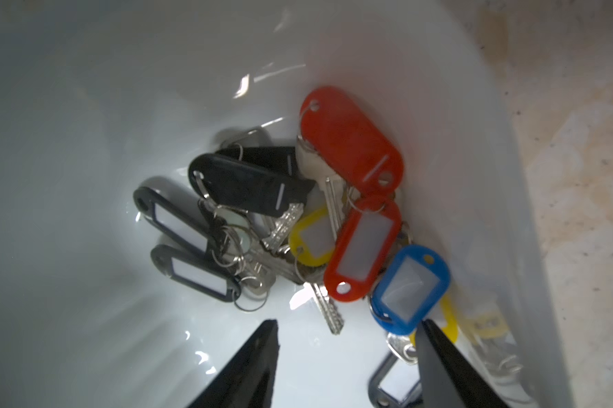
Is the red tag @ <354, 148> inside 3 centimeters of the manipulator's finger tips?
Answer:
No
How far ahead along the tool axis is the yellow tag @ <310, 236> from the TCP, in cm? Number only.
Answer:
2.1
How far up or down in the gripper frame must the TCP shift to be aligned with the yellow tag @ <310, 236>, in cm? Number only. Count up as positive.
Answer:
+3.0
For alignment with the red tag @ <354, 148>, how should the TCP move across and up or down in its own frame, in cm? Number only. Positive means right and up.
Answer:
+0.6, +6.6
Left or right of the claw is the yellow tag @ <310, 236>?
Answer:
left
